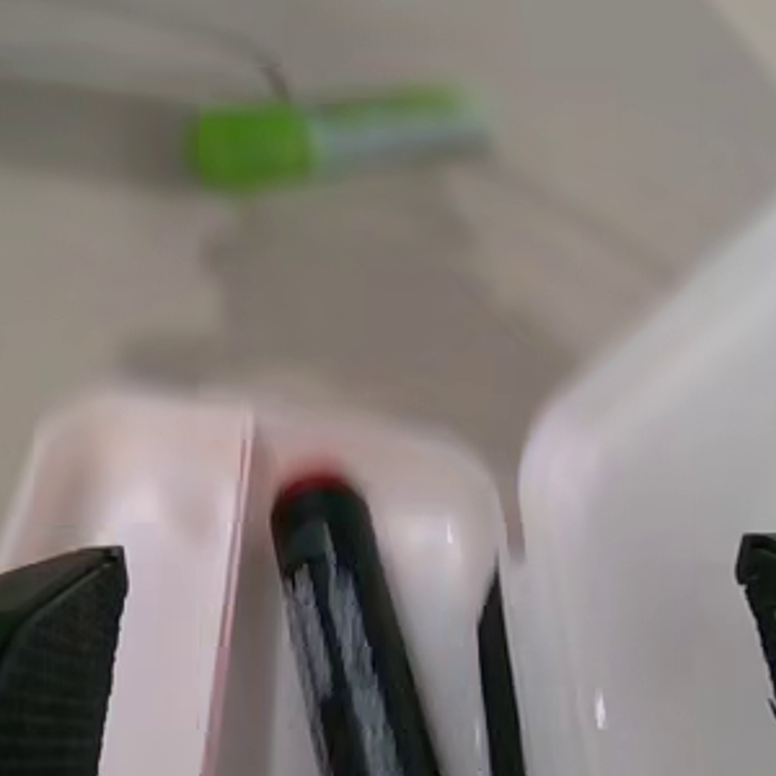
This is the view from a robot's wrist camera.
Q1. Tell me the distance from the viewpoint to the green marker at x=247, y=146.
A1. about 302 millimeters

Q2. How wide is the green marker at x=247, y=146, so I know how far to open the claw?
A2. about 21 millimeters

